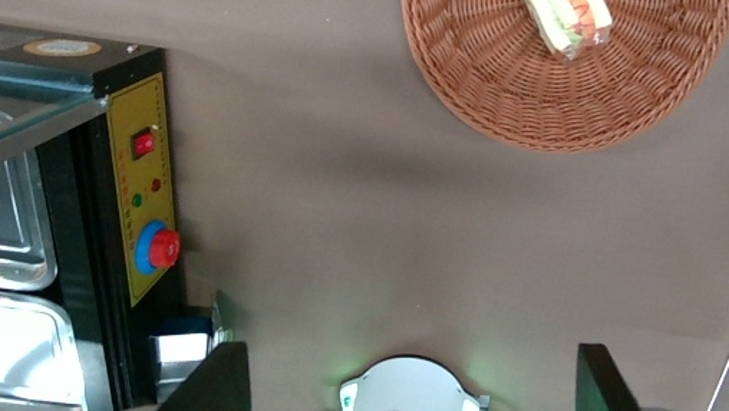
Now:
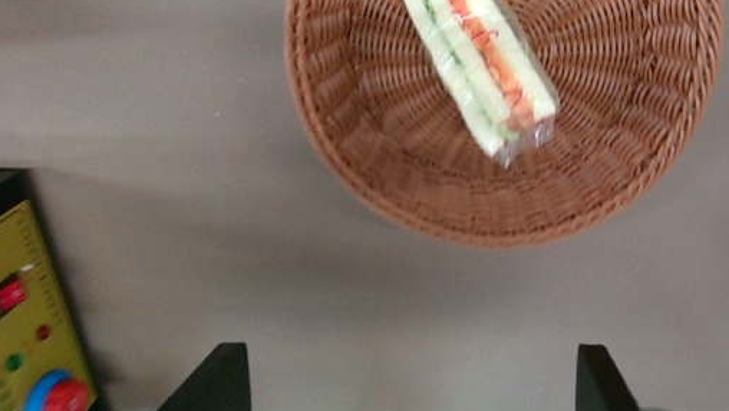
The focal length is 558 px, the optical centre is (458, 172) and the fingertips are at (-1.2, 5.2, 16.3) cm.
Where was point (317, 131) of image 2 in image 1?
[416, 34]
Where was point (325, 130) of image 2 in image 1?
[421, 34]
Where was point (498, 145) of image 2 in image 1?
[565, 45]
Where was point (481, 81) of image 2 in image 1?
out of view
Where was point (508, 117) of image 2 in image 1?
[576, 23]
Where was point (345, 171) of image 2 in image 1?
[431, 71]
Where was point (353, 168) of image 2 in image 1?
[438, 70]
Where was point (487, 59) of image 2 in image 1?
out of view
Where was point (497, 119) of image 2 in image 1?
[567, 25]
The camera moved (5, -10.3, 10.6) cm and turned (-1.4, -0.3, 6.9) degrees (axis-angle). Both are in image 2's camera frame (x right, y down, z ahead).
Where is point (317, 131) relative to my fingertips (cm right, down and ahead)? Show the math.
In image 1: (416, 34)
Lens distortion: small
Corrected for the turn = (416, 34) rotated by (1.4, 0.3, -6.9) degrees = (401, 25)
Parallax in y = 25 - 131 = -106 px
Pixels from centre = 25 - 172 = -147 px
Depth = (focal length * move down - pixels from centre * move ahead) / parallax = (558 * (-10.3) - (-147) * 10.6) / (-106) = (-5747.4 - (-1558.2)) / (-106) = -4189.2 / (-106) = 39.5 cm
Right of the camera = (x - centre x) * depth / focal length = (317 - 458) * 39.5 / 558 = -10.0 cm
Down from the camera = (y - centre y) * depth / focal length = (131 - 172) * 39.5 / 558 = -2.9 cm
From the fingertips = (right, down, depth) - fingertips = (-10.0, -2.9, 39.5) - (-1.2, 5.2, 16.3) = (-8.8, -8.1, 23.2) cm
Between the fingers? no
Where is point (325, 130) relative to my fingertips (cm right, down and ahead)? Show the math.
In image 1: (421, 34)
Lens distortion: small
Corrected for the turn = (421, 34) rotated by (1.4, 0.3, -6.9) degrees = (406, 25)
Parallax in y = 25 - 130 = -105 px
Pixels from centre = 25 - 172 = -147 px
Depth = (focal length * move down - pixels from centre * move ahead) / parallax = (558 * (-10.3) - (-147) * 10.6) / (-105) = (-5747.4 - (-1558.2)) / (-105) = -4189.2 / (-105) = 39.9 cm
Right of the camera = (x - centre x) * depth / focal length = (325 - 458) * 39.9 / 558 = -9.5 cm
Down from the camera = (y - centre y) * depth / focal length = (130 - 172) * 39.9 / 558 = -3.0 cm
From the fingertips = (right, down, depth) - fingertips = (-9.5, -3.0, 39.9) - (-1.2, 5.2, 16.3) = (-8.3, -8.2, 23.6) cm
Between the fingers? no
